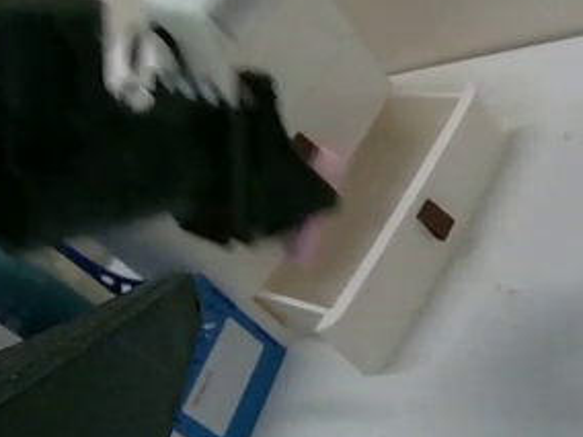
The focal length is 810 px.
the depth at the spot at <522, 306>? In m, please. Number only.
0.627

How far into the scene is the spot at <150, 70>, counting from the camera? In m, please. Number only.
0.445

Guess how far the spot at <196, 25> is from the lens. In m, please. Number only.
0.417

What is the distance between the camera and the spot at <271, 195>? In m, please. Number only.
0.472

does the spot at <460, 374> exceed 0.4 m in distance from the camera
yes

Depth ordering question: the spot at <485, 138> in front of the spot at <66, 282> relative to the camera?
no

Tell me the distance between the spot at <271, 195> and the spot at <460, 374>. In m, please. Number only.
0.248

